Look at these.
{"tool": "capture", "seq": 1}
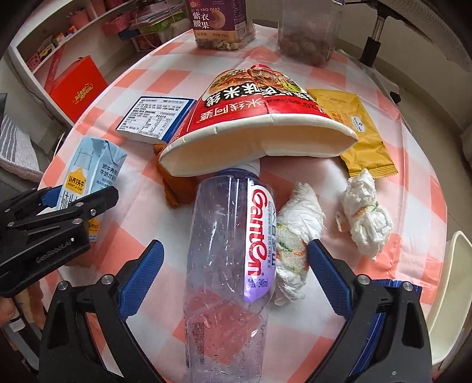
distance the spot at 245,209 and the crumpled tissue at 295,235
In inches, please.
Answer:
Roughly 1.6 inches
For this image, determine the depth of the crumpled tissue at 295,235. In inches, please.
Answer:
Roughly 4.3 inches
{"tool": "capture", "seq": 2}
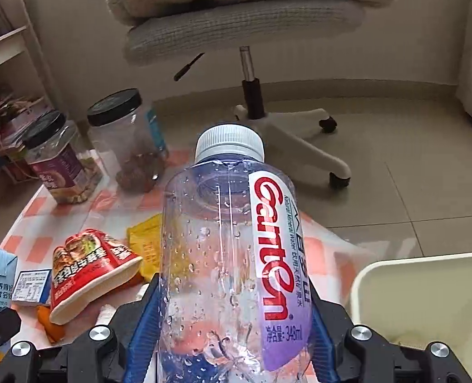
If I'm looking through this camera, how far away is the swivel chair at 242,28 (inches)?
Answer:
Roughly 15.3 inches
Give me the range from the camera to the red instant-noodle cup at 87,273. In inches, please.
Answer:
Roughly 10.9 inches
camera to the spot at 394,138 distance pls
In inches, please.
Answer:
Roughly 34.8 inches
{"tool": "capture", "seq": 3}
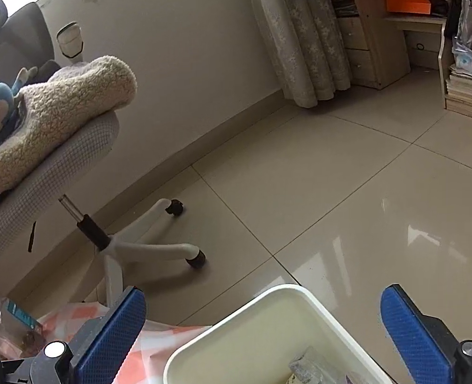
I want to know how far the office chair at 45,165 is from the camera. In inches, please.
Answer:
Roughly 18.5 inches
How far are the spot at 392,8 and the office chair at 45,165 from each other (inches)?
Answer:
Roughly 55.3 inches
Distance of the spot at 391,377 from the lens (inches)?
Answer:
Roughly 15.4 inches
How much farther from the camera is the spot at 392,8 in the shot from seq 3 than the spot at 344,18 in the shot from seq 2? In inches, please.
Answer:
22.9 inches
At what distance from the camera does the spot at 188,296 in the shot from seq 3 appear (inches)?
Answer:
Roughly 29.7 inches
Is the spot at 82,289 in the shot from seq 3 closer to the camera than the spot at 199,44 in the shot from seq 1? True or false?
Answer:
False
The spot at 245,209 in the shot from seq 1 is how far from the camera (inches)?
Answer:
Roughly 3.7 inches
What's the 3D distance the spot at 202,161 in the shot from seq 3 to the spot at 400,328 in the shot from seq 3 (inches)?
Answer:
Roughly 50.7 inches
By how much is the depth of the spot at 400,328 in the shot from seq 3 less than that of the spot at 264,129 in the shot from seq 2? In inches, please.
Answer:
27.2 inches
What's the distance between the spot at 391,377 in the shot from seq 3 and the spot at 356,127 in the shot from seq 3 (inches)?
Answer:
Roughly 34.8 inches
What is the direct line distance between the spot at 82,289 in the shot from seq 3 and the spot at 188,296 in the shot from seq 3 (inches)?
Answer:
Roughly 15.3 inches
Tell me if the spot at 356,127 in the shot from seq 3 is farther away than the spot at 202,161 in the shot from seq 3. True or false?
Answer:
False
